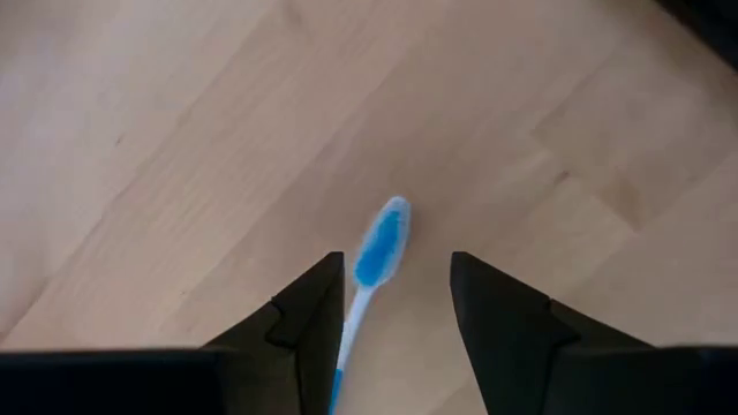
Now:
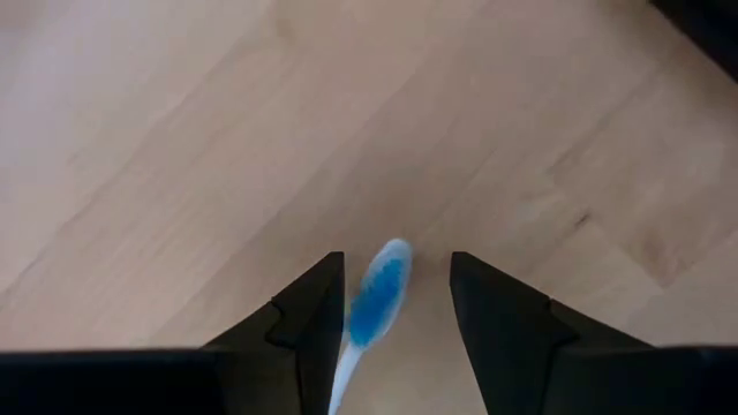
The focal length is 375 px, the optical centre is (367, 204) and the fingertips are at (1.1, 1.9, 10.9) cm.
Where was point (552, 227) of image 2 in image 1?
[536, 183]
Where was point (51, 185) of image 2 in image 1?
[100, 164]
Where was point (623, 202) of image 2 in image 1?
[600, 157]
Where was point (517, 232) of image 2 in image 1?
[505, 187]
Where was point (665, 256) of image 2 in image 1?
[638, 204]
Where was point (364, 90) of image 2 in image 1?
[367, 68]
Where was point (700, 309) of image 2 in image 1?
[669, 250]
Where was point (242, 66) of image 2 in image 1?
[258, 53]
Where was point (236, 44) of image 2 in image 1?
[252, 33]
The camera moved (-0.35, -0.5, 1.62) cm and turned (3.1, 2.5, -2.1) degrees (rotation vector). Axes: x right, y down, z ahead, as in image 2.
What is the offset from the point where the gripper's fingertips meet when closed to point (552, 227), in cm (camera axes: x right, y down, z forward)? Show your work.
Same point in image 1: (536, 183)
Lens distortion: small
Corrected for the turn = (536, 183) rotated by (-3.1, -2.5, 2.1) degrees = (517, 209)
Parallax in x = 517 - 552 = -35 px
Pixels from centre = 517 - 367 = 150 px
Depth = (focal length * move right - pixels from centre * move ahead) / parallax = (375 * (-0.35) - 150 * 1.62) / (-35) = (-131.25 - 243) / (-35) = -374.25 / (-35) = 10.7 cm
Right of the camera = (x - centre x) * depth / focal length = (552 - 367) * 10.7 / 375 = 5.3 cm
Down from the camera = (y - centre y) * depth / focal length = (227 - 204) * 10.7 / 375 = 0.7 cm
Offset = (right, down, depth) - fingertips = (5.3, 0.7, 10.7) - (1.1, 1.9, 10.9) = (4.2, -1.2, -0.2) cm
Between the fingers? maybe
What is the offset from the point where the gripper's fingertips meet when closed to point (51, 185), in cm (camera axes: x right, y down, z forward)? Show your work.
Same point in image 1: (100, 164)
Lens distortion: small
Corrected for the turn = (100, 164) rotated by (-3.1, -2.5, 2.1) degrees = (77, 173)
Parallax in x = 77 - 51 = 26 px
Pixels from centre = 77 - 367 = -290 px
Depth = (focal length * move right - pixels from centre * move ahead) / parallax = (375 * (-0.35) - (-290) * 1.62) / 26 = (-131.25 - (-469.8)) / 26 = 338.55 / 26 = 13.0 cm
Right of the camera ≈ -11.1 cm
Down from the camera ≈ -0.7 cm
Offset = (right, down, depth) - fingertips = (-11.1, -0.7, 13.0) - (1.1, 1.9, 10.9) = (-12.2, -2.6, 2.1) cm
Between the fingers? no
